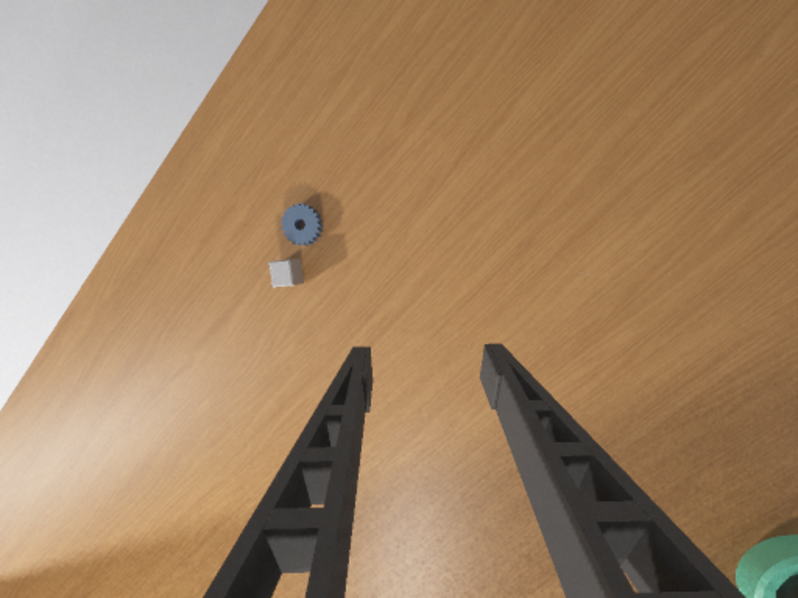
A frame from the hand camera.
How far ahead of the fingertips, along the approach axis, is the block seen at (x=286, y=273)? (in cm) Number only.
16.8

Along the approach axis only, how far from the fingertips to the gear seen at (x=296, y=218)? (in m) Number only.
0.196

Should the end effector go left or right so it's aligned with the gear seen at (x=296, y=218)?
left

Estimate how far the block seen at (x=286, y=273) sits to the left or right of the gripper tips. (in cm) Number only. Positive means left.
11.5

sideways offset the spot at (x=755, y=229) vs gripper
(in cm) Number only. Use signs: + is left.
-27.8

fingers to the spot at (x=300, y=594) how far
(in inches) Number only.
17.3

